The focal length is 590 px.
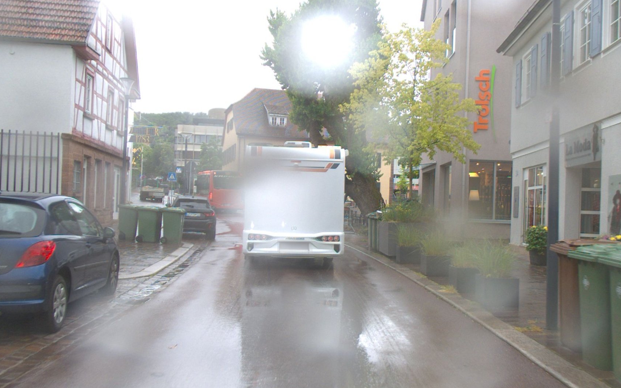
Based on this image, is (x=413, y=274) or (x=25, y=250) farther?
(x=413, y=274)

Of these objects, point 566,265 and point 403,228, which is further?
point 403,228

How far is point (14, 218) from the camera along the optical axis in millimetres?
6222

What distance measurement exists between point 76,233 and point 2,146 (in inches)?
546

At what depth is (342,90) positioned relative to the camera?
22.6m

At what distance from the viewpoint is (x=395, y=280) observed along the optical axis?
11.3 metres

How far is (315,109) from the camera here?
23692mm

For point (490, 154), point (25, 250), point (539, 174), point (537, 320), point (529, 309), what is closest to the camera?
point (25, 250)

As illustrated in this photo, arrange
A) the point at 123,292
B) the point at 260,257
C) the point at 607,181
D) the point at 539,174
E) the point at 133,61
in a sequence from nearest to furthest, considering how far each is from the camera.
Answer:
the point at 123,292
the point at 607,181
the point at 260,257
the point at 539,174
the point at 133,61

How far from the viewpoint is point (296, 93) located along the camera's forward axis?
23.7 metres

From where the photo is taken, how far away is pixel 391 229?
1542 centimetres

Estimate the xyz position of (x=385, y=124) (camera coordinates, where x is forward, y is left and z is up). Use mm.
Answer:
(15732, -1996, 1781)

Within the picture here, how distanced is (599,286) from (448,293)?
13.6ft

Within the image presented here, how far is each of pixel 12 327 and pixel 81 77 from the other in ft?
50.8

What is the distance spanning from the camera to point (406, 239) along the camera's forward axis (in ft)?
47.0

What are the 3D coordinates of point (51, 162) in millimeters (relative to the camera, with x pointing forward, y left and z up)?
(18755, 8066, 935)

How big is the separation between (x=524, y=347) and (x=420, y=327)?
133 cm

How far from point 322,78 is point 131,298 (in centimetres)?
1639

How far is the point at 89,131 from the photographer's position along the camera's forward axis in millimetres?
20948

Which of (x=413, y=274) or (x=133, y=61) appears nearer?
(x=413, y=274)

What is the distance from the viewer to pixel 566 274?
6085mm

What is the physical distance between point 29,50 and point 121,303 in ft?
41.9

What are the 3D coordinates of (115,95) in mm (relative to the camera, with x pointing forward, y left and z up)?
(24413, 7922, 3840)
